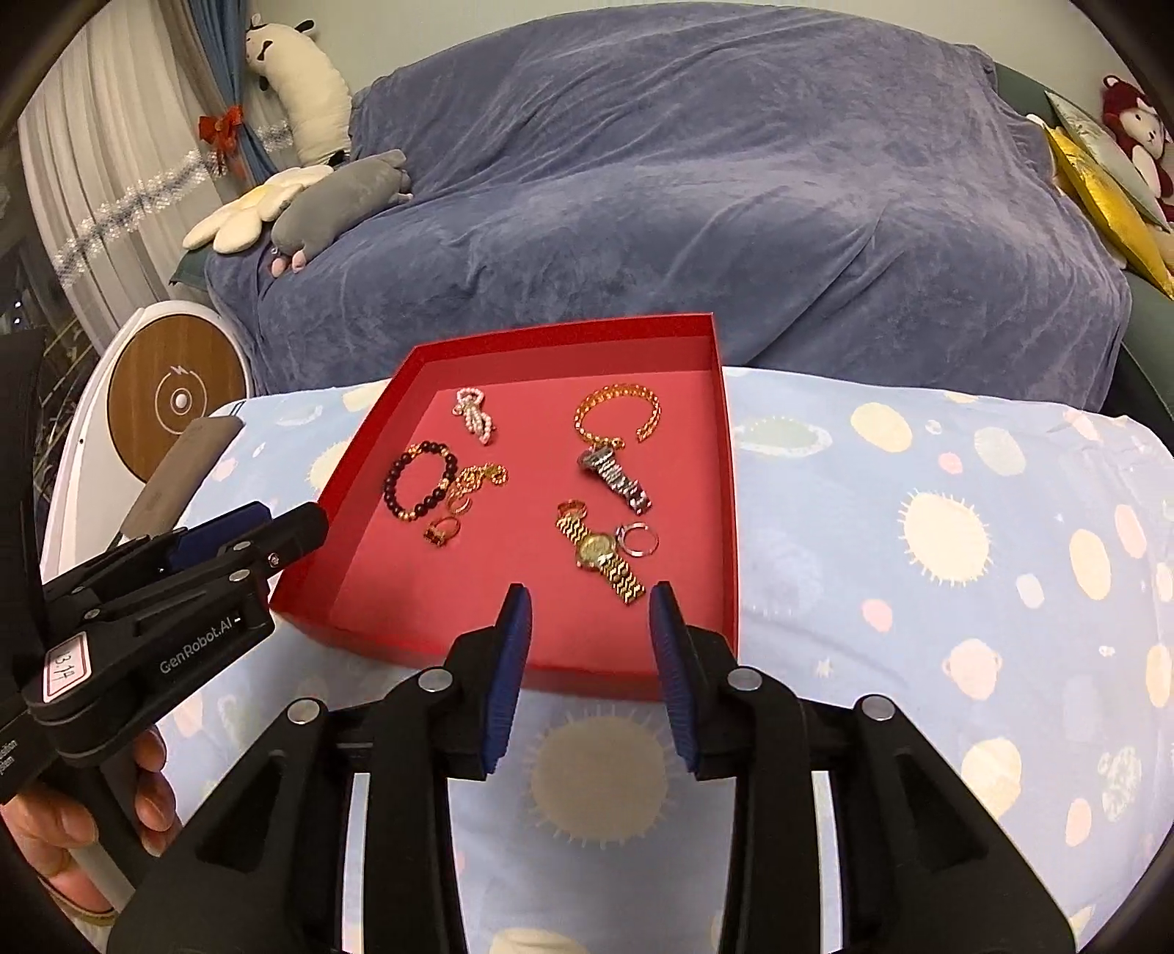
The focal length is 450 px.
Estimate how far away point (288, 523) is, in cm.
14.0
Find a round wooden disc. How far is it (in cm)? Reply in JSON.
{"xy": [205, 379], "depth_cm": 83.7}
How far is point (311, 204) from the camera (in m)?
0.83
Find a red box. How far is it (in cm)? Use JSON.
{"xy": [385, 594], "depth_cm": 25.1}
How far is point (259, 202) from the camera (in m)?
0.85
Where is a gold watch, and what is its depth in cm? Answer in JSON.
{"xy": [596, 551], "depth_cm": 23.5}
